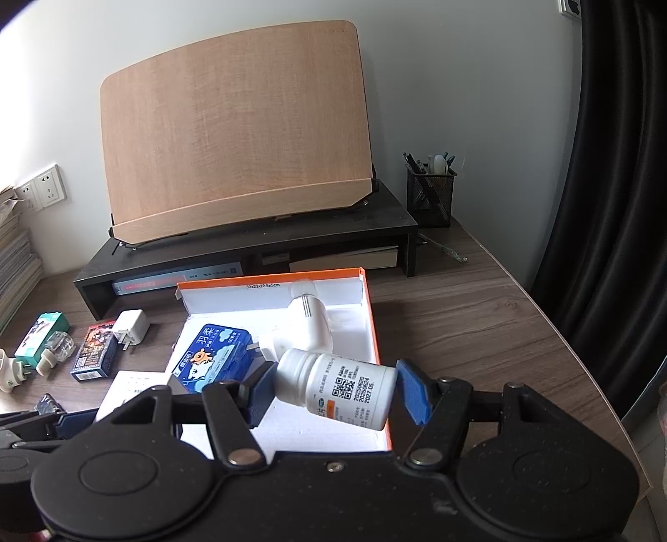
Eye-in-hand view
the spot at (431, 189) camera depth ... 48.2 centimetres
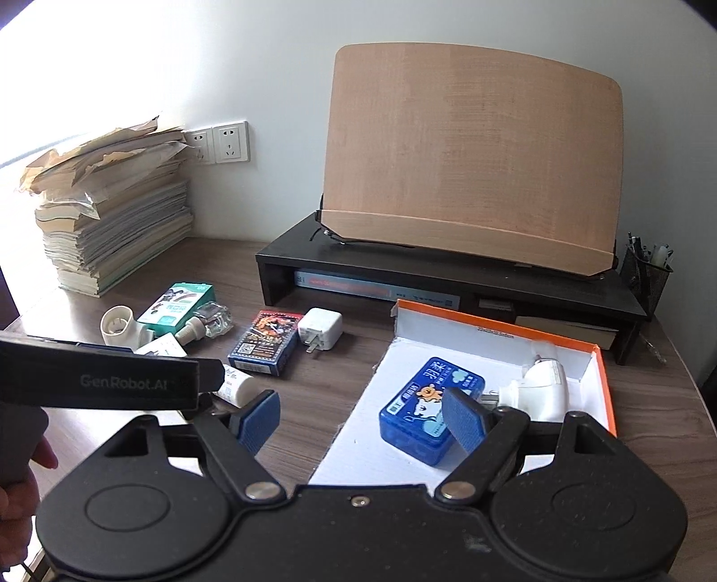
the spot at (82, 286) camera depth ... 48.2 centimetres
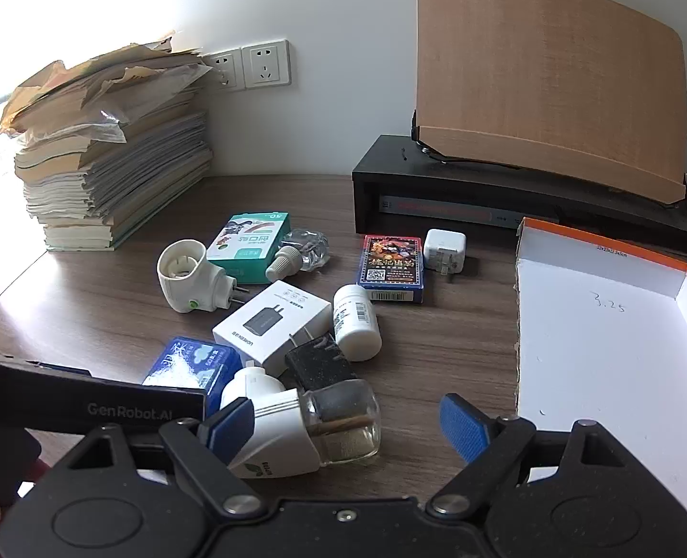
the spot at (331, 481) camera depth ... 18.3 centimetres
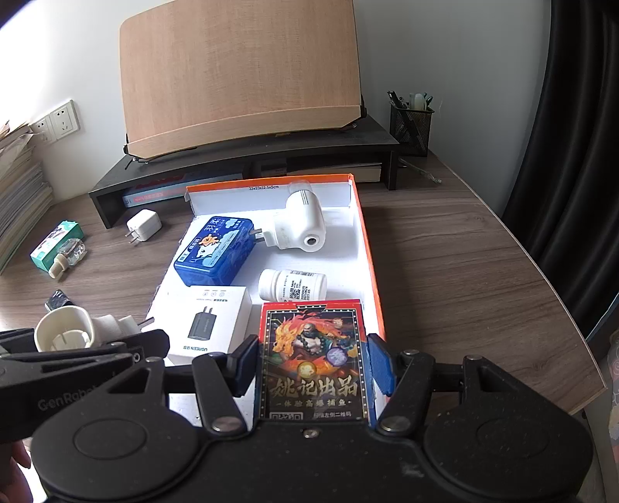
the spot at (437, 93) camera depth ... 49.7 centimetres
